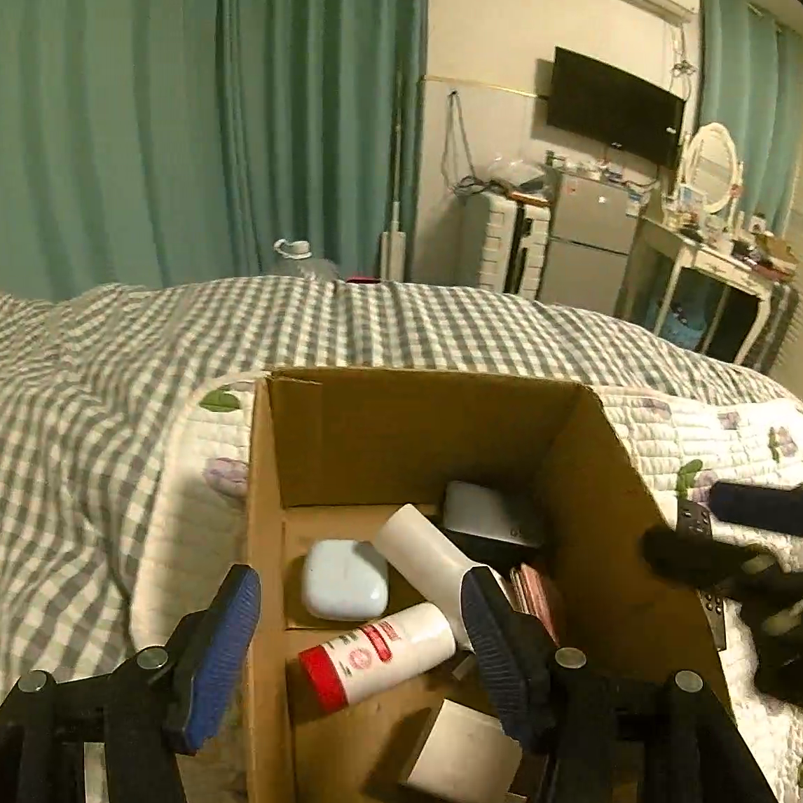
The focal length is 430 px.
quick one: does the red cap at (325, 679) move right or left to get to the square white charger? right
To land on the smooth pale-blue rounded case at (342, 579), should the square white charger move up or down on screen? up
Looking at the picture, would you say the square white charger is left or right of the smooth pale-blue rounded case at (342, 579)? right
How far should the white tube at (423, 553) move left/right, up/down and forward/back, in the camera's frame, to reach where the square white charger at (463, 757) is? I need it in mm. right by 15; down by 92; back by 57
is the smooth pale-blue rounded case at (342, 579) more than 100 mm across
True or false? false
In the camera image, is the red cap at (325, 679) up or down from the white tube? down
